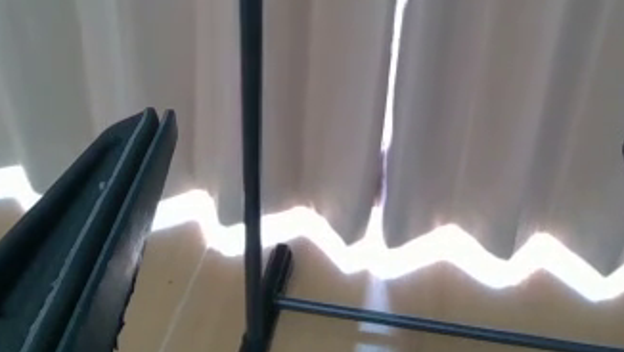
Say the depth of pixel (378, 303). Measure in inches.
40.1 inches
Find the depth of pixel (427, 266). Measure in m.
1.069 meters
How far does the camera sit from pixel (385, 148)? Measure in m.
0.954 meters
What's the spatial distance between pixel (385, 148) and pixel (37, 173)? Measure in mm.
603 millimeters
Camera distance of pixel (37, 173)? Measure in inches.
43.2 inches
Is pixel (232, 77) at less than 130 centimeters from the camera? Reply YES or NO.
YES
